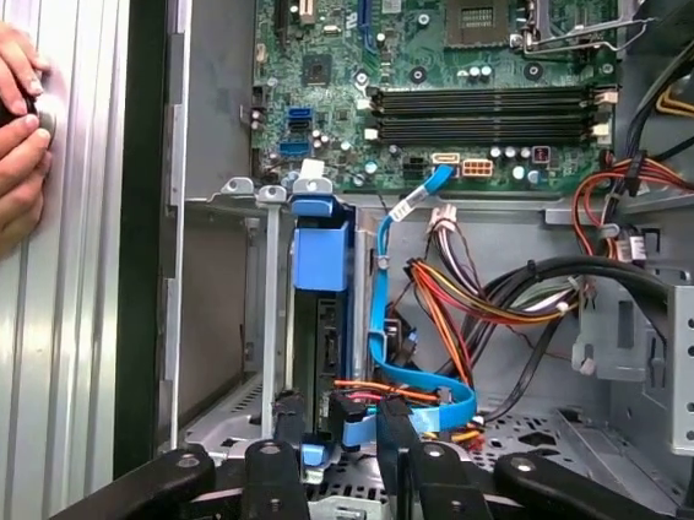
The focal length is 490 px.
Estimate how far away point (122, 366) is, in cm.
20.9
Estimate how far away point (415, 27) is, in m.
0.341
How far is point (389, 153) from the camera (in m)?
0.341
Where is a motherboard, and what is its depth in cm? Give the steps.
Pixel: (417, 50)
Opposite edges: (256, 59), (617, 63)
Size in the image = sqrt((617 - 256)^2 + (63 - 59)^2) = 361 px
Actual size ≈ 24.3 cm
Distance = focal length * actual size / size in the image = 490 * 24.3 / 361 = 33.0 cm
